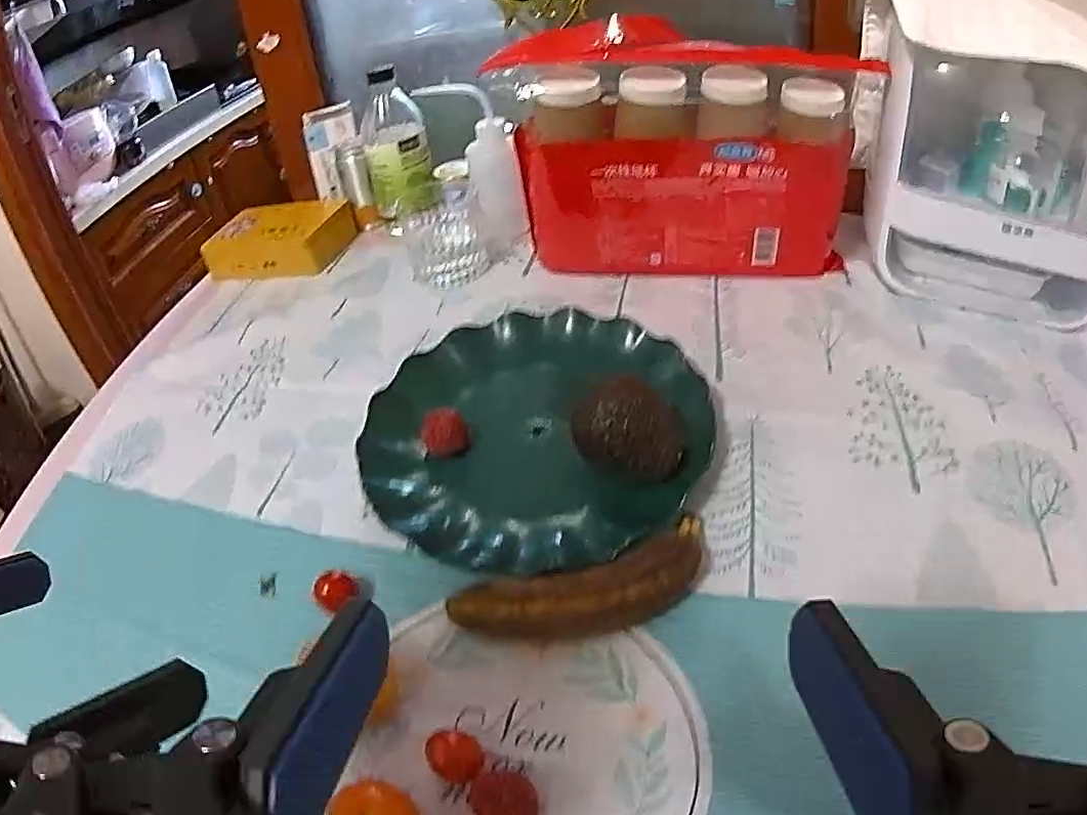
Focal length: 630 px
depth of the white plate at 649,718: 0.29m
depth of the dark green plate at 485,513: 0.39m
depth of the small red fruit: 0.41m
depth of the brown banana: 0.31m
depth of the avocado: 0.37m
the avocado span across: 0.07m
